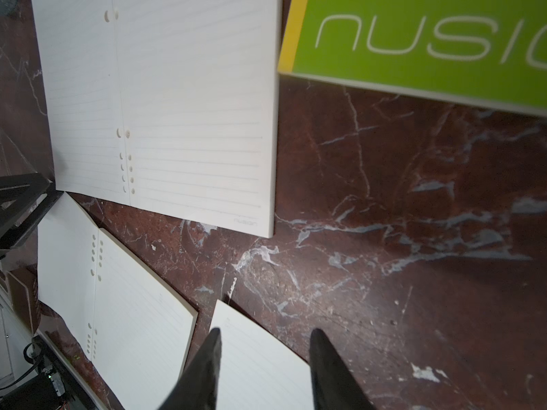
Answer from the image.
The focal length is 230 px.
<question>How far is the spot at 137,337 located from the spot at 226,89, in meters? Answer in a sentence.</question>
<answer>The distance separating the spot at 137,337 and the spot at 226,89 is roughly 0.260 metres.</answer>
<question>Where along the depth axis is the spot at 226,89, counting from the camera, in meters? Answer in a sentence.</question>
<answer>The camera sees the spot at 226,89 at a depth of 0.147 metres.</answer>
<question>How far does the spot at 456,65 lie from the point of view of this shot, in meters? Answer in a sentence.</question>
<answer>The depth at the spot at 456,65 is 0.091 metres.</answer>
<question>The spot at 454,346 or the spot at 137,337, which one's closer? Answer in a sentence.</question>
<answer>Between the spot at 137,337 and the spot at 454,346, the one more in the foreground is the spot at 454,346.</answer>
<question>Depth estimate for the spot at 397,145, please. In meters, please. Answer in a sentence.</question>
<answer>Relative to the camera, the spot at 397,145 sits at a depth of 0.114 metres.</answer>
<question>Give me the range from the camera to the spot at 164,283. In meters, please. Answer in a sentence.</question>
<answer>The depth at the spot at 164,283 is 0.214 metres.</answer>
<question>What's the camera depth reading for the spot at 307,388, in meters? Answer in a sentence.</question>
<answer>From the lens, the spot at 307,388 is about 0.159 metres away.</answer>
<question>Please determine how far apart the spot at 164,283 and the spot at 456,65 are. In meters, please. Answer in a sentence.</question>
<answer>Taking depth into account, the spot at 164,283 and the spot at 456,65 are 0.243 metres apart.</answer>
